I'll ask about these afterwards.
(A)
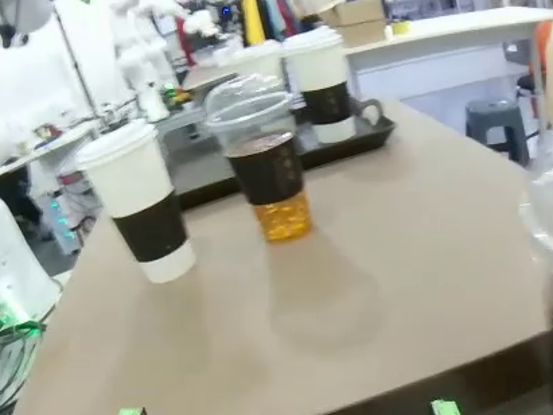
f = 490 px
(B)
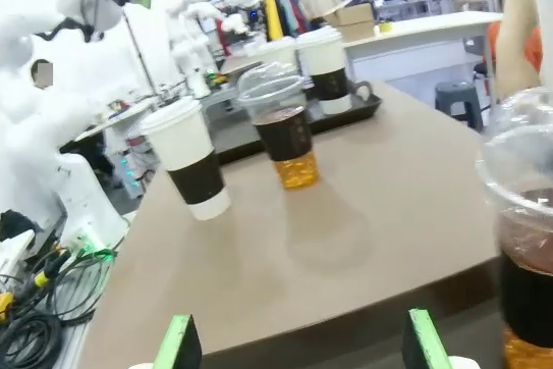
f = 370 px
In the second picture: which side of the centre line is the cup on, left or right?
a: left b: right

a: left

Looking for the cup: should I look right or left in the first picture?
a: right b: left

b: left

